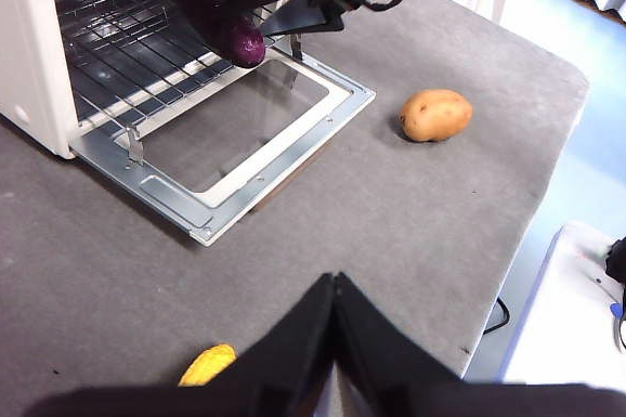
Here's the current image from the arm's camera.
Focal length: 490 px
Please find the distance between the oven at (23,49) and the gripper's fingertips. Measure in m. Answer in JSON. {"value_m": 0.359}
